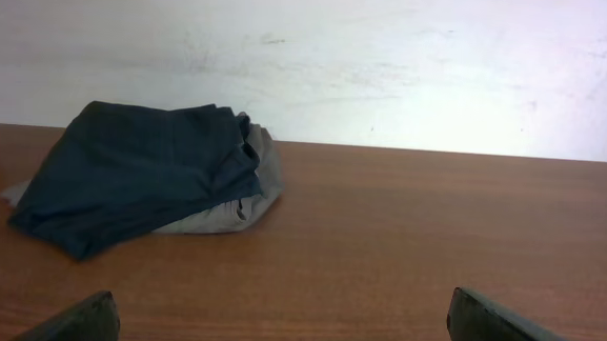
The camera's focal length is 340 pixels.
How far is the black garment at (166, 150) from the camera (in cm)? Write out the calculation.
True size ≈ 30.6 cm
Edge pixels: (17, 206), (249, 120)
Apparent size = sqrt((249 - 17)^2 + (206 - 120)^2) = 247 px
Distance = focal length * true size / apparent size = 340 * 30.6 / 247 = 42.1 cm
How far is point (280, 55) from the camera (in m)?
0.557
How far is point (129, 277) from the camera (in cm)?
32.6
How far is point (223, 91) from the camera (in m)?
0.590
